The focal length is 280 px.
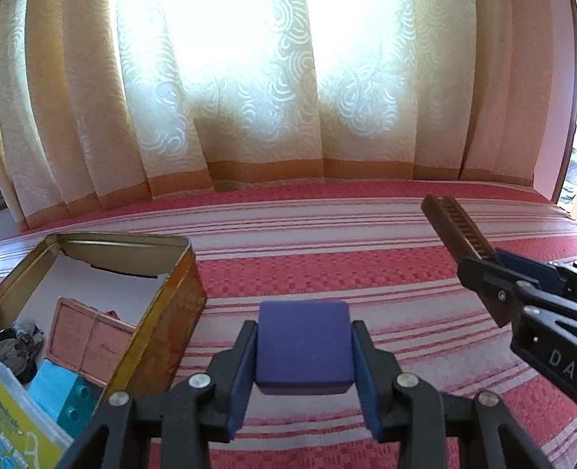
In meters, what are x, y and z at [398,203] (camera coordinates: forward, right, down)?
(0.351, 0.148, -0.043)

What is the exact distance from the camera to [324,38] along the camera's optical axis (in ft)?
0.98

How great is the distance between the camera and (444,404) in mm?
63

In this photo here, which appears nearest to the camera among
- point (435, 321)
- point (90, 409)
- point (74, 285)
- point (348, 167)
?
point (90, 409)

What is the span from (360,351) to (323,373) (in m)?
0.02

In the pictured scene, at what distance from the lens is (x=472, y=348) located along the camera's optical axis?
0.16 meters

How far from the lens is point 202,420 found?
0.203 feet

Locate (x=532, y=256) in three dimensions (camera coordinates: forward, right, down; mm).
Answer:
(244, 302, 19)

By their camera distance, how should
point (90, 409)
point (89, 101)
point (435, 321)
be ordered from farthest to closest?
point (89, 101)
point (435, 321)
point (90, 409)

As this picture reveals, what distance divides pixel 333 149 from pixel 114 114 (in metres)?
0.32

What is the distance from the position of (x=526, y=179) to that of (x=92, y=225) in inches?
33.28

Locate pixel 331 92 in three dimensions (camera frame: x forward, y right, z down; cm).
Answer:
(35.3, 5.8, -20.2)

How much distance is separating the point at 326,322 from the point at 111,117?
37.0 centimetres

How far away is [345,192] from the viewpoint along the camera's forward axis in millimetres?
380

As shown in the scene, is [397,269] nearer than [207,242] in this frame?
Yes

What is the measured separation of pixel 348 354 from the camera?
99mm

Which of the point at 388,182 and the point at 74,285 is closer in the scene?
the point at 74,285

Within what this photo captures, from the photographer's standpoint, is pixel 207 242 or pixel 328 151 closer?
pixel 207 242

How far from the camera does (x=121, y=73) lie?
0.857ft

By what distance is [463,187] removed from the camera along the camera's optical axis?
16.23 inches

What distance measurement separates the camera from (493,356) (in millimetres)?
147

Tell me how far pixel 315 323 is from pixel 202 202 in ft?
0.98

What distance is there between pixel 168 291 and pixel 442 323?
0.644 ft
